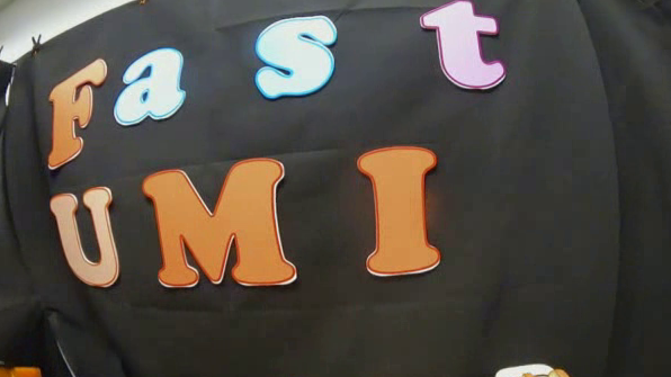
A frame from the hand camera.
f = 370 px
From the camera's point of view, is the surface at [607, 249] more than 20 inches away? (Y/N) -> Y
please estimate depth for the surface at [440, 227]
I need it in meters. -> Somewhere near 0.763 meters.
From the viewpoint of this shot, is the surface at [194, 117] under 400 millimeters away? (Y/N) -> N
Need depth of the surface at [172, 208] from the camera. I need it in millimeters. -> Maybe 815 millimeters.
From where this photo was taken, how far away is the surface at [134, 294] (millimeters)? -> About 833 millimeters.
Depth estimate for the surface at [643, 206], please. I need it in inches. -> It's about 24.7 inches away.
